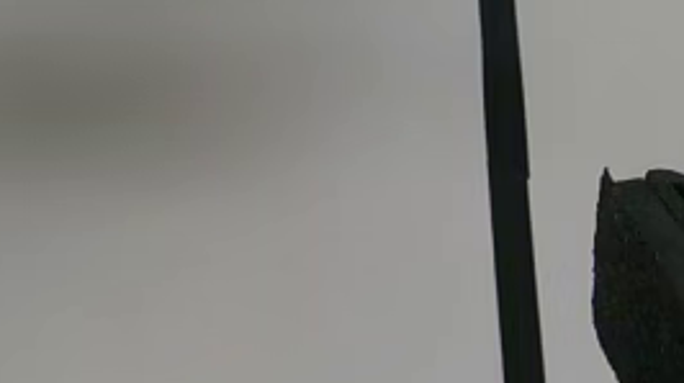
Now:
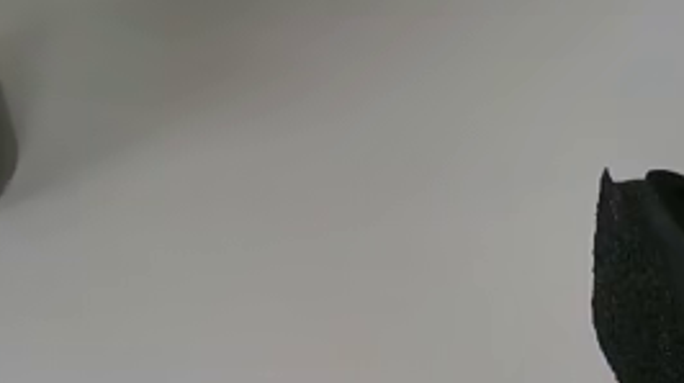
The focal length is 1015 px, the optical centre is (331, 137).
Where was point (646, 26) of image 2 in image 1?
[363, 2]
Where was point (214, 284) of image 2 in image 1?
[2, 304]
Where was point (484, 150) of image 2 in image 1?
[232, 137]
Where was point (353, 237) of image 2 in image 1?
[123, 237]
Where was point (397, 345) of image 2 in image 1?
[176, 323]
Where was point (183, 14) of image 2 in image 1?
out of view
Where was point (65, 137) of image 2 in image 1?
out of view
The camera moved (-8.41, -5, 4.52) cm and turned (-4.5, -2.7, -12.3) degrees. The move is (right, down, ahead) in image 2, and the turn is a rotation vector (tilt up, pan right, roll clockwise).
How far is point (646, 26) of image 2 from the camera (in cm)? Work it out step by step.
In image 1: (363, 2)
Lens distortion: small
Without the rotation = (363, 2) rotated by (4.5, 2.7, 12.3) degrees = (449, -65)
Parallax in x = 449 − 646 = -197 px
Pixels from centre = 449 − 331 = 118 px
Depth = (focal length × move right − pixels from centre × move ahead) / parallax = (1015 × (-8.41) − 118 × 4.52) / (-197) = (-8536.15 − 533.36) / (-197) = -9069.51 / (-197) = 46.0 cm
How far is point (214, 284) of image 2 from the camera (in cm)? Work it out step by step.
In image 1: (2, 304)
Lens distortion: small
Without the rotation = (2, 304) rotated by (4.5, 2.7, 12.3) degrees = (37, 155)
Parallax in x = 37 − 214 = -177 px
Pixels from centre = 37 − 331 = -294 px
Depth = (focal length × move right − pixels from centre × move ahead) / parallax = (1015 × (-8.41) − (-294) × 4.52) / (-177) = (-8536.15 − (-1328.88)) / (-177) = -7207.27 / (-177) = 40.7 cm
